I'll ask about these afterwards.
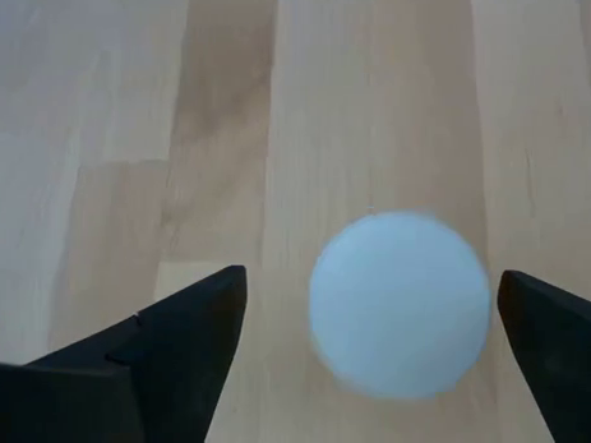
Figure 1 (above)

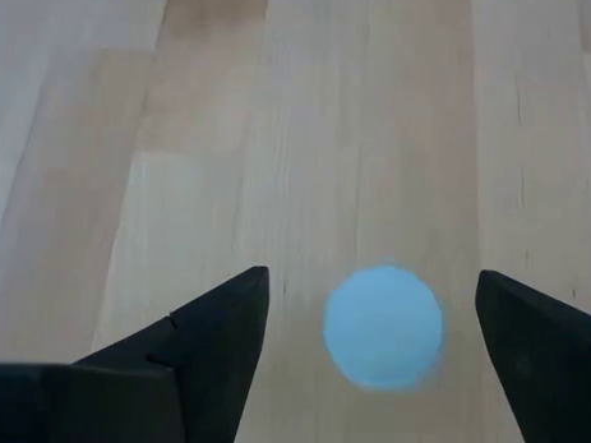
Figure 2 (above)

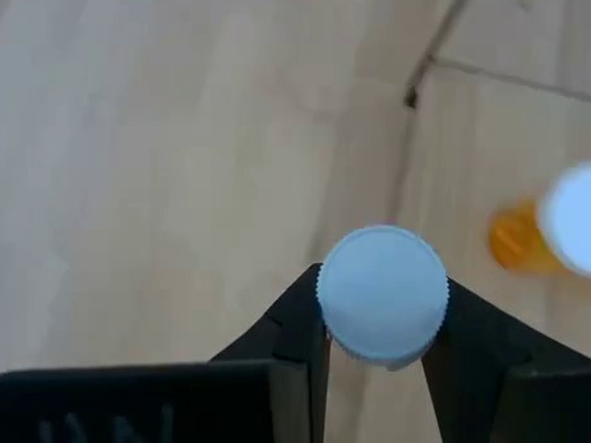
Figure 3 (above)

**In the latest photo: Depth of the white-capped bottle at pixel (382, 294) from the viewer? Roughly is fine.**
roughly 8 cm

